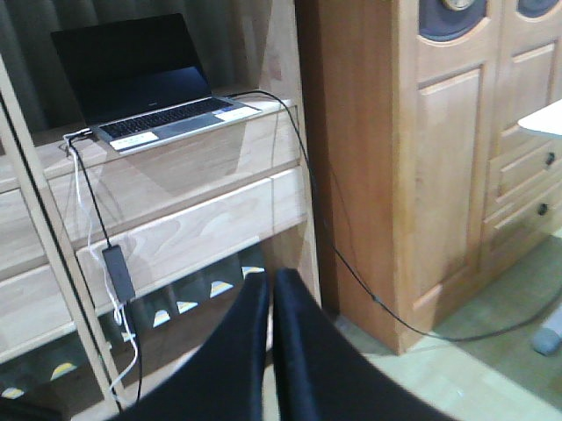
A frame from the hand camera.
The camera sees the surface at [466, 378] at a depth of 119.4cm.
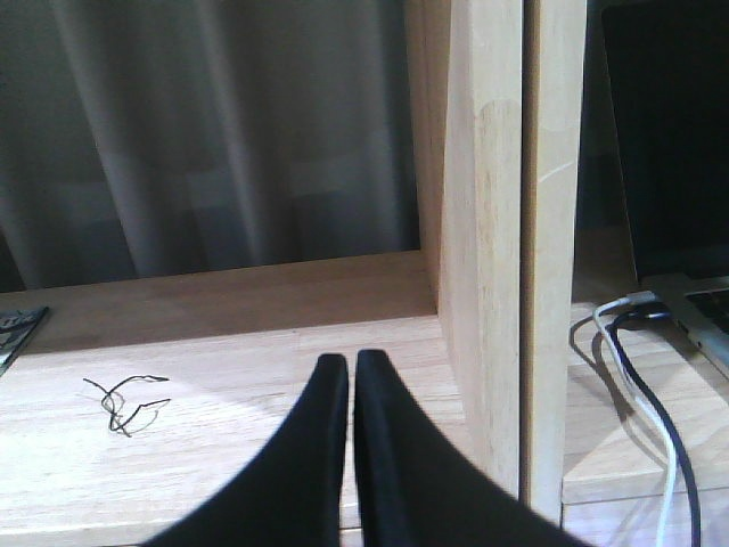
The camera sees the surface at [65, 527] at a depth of 29.7cm.
